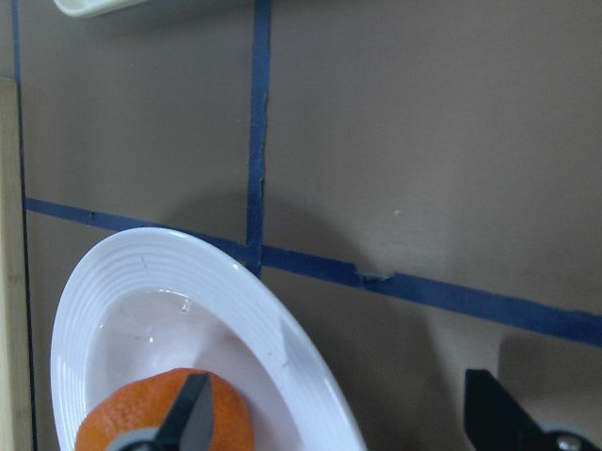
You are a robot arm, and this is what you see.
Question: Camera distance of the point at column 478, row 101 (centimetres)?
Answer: 14.3 centimetres

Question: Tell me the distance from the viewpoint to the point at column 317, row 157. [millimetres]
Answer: 180 millimetres

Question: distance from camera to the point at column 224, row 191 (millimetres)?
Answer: 213 millimetres

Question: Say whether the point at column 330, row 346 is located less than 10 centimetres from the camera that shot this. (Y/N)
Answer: N

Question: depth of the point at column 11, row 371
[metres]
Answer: 0.357 metres

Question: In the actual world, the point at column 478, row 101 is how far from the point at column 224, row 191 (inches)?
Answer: 4.8 inches

